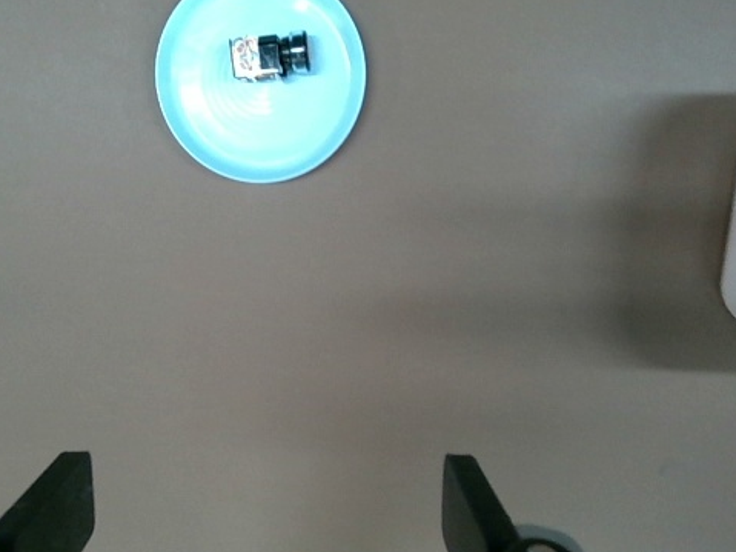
How far does the hand need to go straight ahead to be even with the light blue plate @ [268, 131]? Give it in millimeters. Number only.
391
From the wrist camera, does the light blue plate show up left or right of the gripper?
left
up or down, gripper frame, gripper line to the light blue plate, how far
Give it in millimeters. Number only. Count down as positive.
-147
